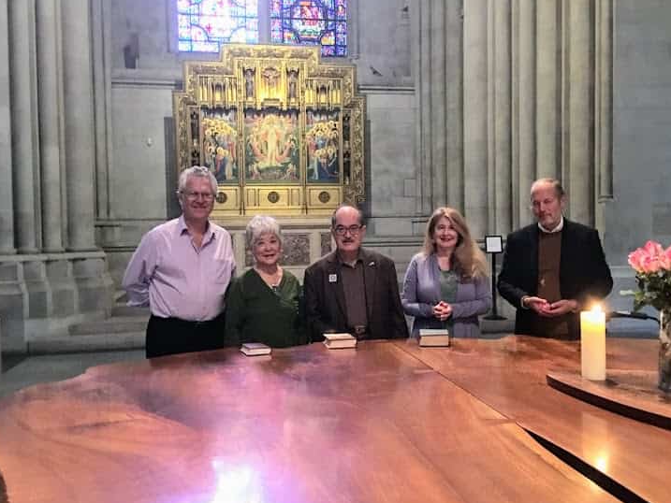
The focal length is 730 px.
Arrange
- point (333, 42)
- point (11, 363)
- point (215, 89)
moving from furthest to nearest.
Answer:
point (333, 42), point (215, 89), point (11, 363)

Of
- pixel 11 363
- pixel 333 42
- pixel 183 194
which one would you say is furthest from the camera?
pixel 333 42

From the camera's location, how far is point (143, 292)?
11.9 ft

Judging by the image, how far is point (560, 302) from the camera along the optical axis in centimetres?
356

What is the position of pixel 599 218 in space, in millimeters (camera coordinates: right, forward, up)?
(2996, 8181, 377)

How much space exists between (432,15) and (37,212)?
7.64m

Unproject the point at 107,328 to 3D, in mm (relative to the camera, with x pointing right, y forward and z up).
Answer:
(-2544, 8168, -860)

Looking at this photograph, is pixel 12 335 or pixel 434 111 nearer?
pixel 12 335

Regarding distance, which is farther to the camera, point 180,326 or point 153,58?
point 153,58

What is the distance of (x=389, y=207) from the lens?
42.3 ft

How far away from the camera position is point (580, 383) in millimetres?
2157

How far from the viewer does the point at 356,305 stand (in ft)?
11.5

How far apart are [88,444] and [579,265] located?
112 inches

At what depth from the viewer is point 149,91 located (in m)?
12.1

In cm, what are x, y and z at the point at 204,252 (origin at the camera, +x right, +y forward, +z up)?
(-63, 349, -1)

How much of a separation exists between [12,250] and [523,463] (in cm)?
729

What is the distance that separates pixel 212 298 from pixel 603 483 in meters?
2.35

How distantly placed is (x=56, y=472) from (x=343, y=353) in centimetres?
152

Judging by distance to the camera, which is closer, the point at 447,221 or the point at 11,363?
the point at 447,221

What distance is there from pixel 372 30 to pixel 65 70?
6.07 meters

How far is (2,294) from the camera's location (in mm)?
7407

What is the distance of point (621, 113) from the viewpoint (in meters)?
8.27

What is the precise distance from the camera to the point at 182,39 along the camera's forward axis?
505 inches
